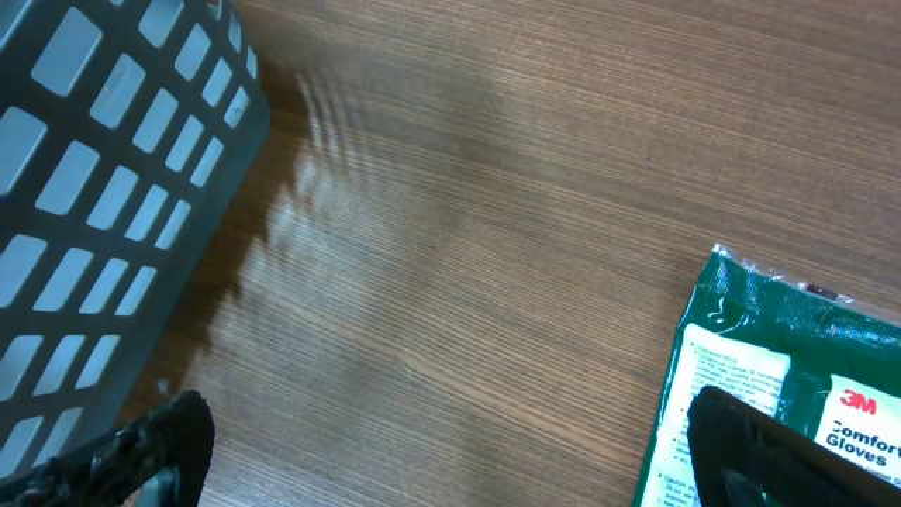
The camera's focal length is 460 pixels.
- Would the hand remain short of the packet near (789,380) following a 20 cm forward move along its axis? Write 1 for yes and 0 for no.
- 0
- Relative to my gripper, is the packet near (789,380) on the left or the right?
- To grasp the packet near (789,380), the jaws have to slide right.
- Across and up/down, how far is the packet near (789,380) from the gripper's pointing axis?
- In the gripper's frame, pointing the fingers straight at the packet near (789,380) calls for a shift of 17.0 cm to the right and 8.5 cm down.
